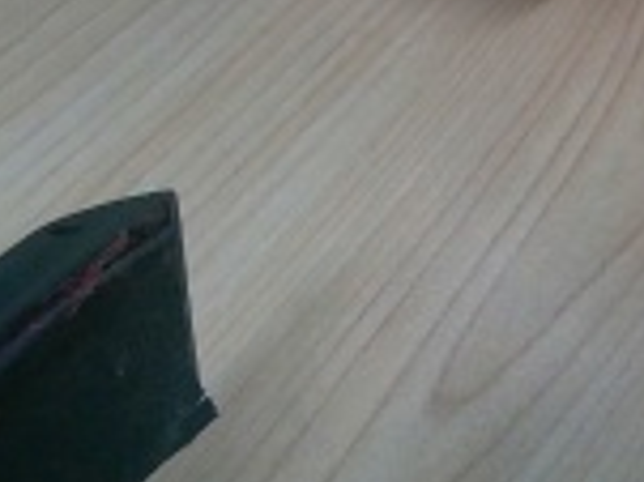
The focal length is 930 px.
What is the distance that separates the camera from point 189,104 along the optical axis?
183mm

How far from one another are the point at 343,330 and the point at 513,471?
3.5 centimetres

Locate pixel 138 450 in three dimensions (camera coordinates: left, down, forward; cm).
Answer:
(1.6, 1.9, 9.0)

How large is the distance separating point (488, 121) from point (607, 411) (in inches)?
2.26

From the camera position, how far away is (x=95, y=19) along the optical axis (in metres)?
0.207

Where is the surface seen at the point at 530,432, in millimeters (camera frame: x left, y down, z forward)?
(-28, 26, 124)

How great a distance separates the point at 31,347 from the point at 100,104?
12.2cm

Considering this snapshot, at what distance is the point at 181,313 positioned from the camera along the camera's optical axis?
0.314 feet

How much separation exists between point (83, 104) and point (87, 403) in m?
0.120

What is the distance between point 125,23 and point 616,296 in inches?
4.78

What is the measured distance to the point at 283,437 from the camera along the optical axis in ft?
0.447

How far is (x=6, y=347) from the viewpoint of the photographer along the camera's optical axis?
7.3cm

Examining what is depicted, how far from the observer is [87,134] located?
186 millimetres

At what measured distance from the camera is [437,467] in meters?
0.126

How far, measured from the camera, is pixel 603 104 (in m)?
0.151

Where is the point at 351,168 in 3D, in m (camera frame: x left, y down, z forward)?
(-0.006, -0.012, 0.161)

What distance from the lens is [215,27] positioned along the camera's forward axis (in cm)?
19.4
